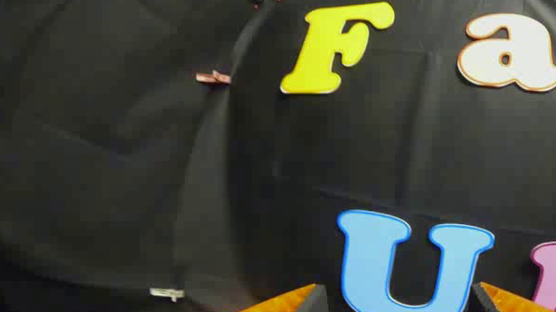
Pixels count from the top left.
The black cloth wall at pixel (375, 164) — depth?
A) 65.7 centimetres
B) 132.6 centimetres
A)
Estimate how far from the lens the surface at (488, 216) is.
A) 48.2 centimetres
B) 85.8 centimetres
A)
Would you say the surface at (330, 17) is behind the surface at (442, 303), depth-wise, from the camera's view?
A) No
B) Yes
B)
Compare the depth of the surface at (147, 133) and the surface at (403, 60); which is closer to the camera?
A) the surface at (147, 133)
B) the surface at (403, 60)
B)
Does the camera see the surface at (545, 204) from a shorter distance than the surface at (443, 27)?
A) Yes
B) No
A)
